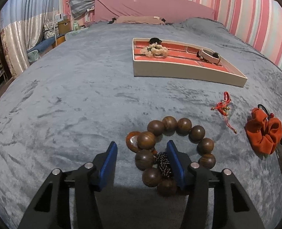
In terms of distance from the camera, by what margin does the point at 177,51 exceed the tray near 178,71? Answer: Around 15.5 cm deeper.
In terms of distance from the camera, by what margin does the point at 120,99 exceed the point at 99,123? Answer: Around 3.1 cm deeper.
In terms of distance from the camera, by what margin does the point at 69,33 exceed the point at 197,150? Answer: Around 107.6 cm deeper.
